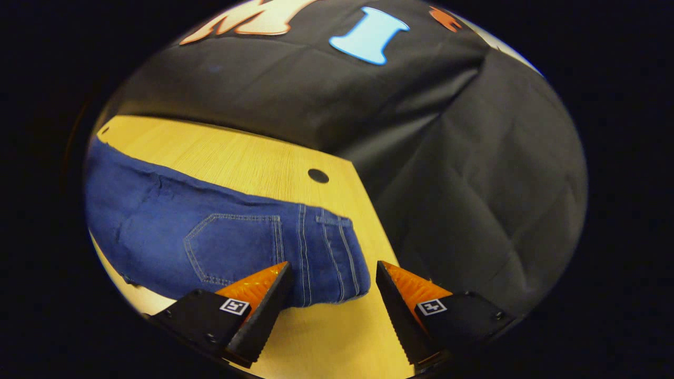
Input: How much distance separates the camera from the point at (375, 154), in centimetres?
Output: 62.6cm.
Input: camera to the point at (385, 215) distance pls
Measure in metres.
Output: 0.778m.
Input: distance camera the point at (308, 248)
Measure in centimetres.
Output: 22.0cm.
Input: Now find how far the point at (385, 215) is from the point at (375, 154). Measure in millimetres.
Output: 339mm.
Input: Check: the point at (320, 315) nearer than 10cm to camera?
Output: No.
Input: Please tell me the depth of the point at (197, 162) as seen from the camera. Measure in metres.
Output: 0.227m.
